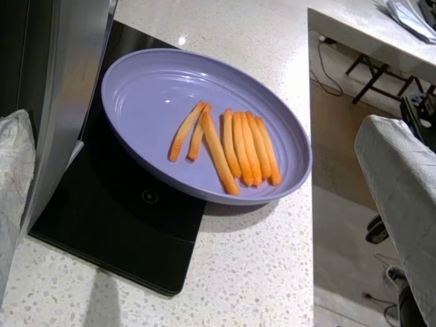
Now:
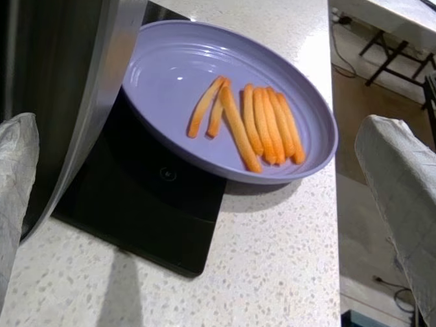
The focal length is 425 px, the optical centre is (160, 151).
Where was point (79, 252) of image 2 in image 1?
[63, 272]
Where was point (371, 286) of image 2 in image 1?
[361, 302]
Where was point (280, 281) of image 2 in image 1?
[256, 298]
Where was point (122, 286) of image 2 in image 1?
[103, 305]
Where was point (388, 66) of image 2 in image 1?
[373, 84]
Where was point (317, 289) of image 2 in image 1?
[292, 305]
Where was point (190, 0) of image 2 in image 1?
[174, 27]
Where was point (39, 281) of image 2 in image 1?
[24, 300]
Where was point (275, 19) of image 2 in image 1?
[256, 45]
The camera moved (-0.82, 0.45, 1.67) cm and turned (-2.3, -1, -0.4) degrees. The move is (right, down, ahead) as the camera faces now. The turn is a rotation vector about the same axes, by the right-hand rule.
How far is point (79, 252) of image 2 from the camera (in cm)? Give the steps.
Match in image 1: (63, 272)
Lens distortion: small
Without the rotation = (63, 272) rotated by (2.3, 1, 0.4) degrees = (71, 253)
Shift in x = 71 - 79 = -8 px, too small to triangulate
Depth ≈ 24.8 cm
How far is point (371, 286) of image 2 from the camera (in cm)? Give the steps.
Match in image 1: (361, 302)
Lens distortion: small
Without the rotation = (361, 302) rotated by (2.3, 1, 0.4) degrees = (366, 286)
Shift in x = 366 - 371 = -5 px, too small to triangulate
Depth ≈ 132.9 cm
